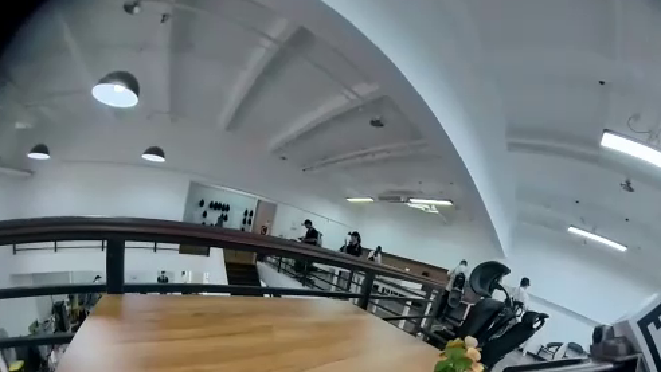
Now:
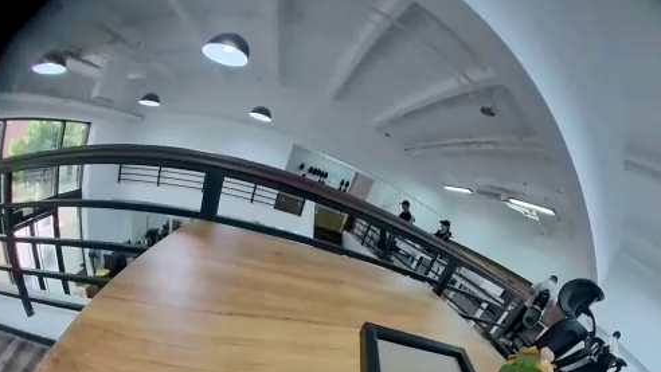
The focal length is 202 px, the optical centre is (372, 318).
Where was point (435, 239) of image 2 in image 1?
[350, 257]
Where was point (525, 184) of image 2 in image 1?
[421, 183]
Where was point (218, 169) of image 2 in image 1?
[119, 234]
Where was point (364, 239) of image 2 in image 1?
[280, 266]
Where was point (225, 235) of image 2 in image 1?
[140, 308]
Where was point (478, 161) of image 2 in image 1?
[375, 170]
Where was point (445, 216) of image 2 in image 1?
[352, 227]
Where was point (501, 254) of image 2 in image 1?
[412, 250]
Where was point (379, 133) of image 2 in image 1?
[275, 157]
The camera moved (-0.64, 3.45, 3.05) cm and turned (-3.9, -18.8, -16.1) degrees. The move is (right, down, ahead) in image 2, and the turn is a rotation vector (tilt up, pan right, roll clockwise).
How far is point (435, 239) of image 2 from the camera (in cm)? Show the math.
In image 1: (350, 257)
Lens distortion: small
Without the rotation = (350, 257) rotated by (3.9, 18.8, 16.1) degrees = (438, 245)
Shift in y = 245 - 239 = 6 px, too small to triangulate
Depth by eye ≈ 100.8 cm
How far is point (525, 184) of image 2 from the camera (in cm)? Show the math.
In image 1: (421, 183)
Lens distortion: too large to triangulate
Depth by eye ≈ 323.0 cm
